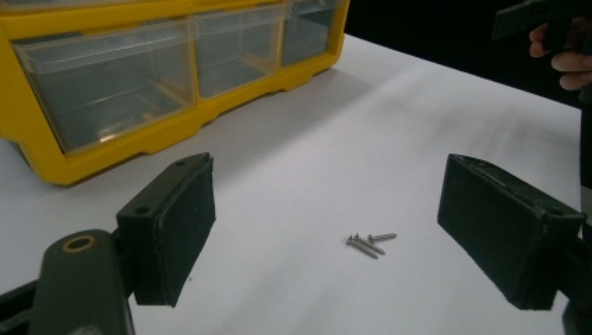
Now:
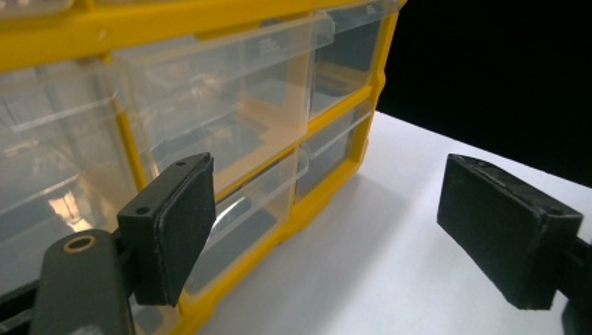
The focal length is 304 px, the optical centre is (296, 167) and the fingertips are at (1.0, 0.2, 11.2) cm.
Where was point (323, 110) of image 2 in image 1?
out of view
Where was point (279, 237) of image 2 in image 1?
[269, 84]
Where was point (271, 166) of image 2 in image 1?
[262, 5]
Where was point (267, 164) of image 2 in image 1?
[258, 1]
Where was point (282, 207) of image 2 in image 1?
[270, 67]
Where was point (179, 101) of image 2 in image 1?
out of view
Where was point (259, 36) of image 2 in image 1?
out of view
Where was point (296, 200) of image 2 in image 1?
[282, 67]
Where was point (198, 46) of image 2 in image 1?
out of view
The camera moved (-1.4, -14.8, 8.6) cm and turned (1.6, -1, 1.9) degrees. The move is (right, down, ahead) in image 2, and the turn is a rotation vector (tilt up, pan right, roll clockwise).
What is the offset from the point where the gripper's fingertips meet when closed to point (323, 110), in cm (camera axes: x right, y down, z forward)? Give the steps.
In image 1: out of view, so can't triangulate
Depth by eye ~ 25.2 cm
Right of the camera = (x - centre x) * depth / focal length = (323 - 296) * 25.2 / 304 = 2.2 cm
Down from the camera = (y - centre y) * depth / focal length = (110 - 167) * 25.2 / 304 = -4.7 cm
From the fingertips = (right, down, depth) - fingertips = (2.2, -4.7, 25.2) - (1.0, 0.2, 11.2) = (1.2, -4.9, 14.0) cm
Between the fingers? no
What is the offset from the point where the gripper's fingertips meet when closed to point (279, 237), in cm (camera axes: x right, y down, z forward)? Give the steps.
In image 1: (269, 84)
Lens distortion: small
Corrected for the turn = (269, 84) rotated by (-1.6, 1, -1.9) degrees = (272, 94)
Shift in y = 94 - 237 = -143 px
Pixels from centre = 94 - 167 = -73 px
Depth = (focal length * move down - pixels from centre * move ahead) / shift = (304 * (-14.8) - (-73) * 8.6) / (-143) = (-4499.2 - (-627.8)) / (-143) = -3871.4 / (-143) = 27.1 cm
Right of the camera = (x - centre x) * depth / focal length = (279 - 296) * 27.1 / 304 = -1.5 cm
Down from the camera = (y - centre y) * depth / focal length = (237 - 167) * 27.1 / 304 = 6.2 cm
From the fingertips = (right, down, depth) - fingertips = (-1.5, 6.2, 27.1) - (1.0, 0.2, 11.2) = (-2.5, 6.0, 15.9) cm
Between the fingers? no
